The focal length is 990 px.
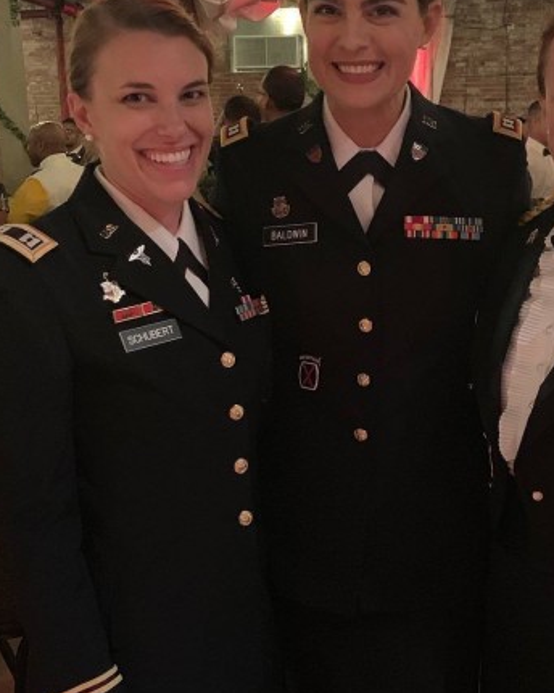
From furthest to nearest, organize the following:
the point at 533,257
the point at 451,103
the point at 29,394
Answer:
the point at 451,103 > the point at 533,257 > the point at 29,394

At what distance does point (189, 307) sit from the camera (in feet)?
4.36

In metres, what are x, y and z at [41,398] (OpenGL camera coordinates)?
(-0.28, -0.06, -1.20)

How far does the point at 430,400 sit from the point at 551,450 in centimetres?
24

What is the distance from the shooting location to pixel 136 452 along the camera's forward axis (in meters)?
1.28

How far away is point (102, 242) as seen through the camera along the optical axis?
130 centimetres

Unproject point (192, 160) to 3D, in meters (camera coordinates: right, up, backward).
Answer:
(-0.11, 0.25, -1.37)

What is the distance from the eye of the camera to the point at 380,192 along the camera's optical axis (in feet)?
5.04

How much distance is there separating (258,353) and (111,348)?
26 centimetres

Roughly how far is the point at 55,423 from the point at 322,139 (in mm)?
647

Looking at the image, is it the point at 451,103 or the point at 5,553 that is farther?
the point at 451,103

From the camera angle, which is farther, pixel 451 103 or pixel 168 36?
pixel 451 103

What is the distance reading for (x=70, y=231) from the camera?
1307 millimetres

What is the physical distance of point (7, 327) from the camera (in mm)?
1193

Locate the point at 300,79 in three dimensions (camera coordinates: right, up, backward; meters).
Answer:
(0.12, 1.26, -4.79)

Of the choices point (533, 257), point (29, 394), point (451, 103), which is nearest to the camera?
point (29, 394)

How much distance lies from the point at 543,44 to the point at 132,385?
74cm

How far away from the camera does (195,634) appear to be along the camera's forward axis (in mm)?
1360

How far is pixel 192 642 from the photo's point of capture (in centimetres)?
136

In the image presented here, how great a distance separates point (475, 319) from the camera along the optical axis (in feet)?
5.02

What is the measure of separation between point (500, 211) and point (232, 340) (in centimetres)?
51

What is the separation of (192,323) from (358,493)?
0.39m
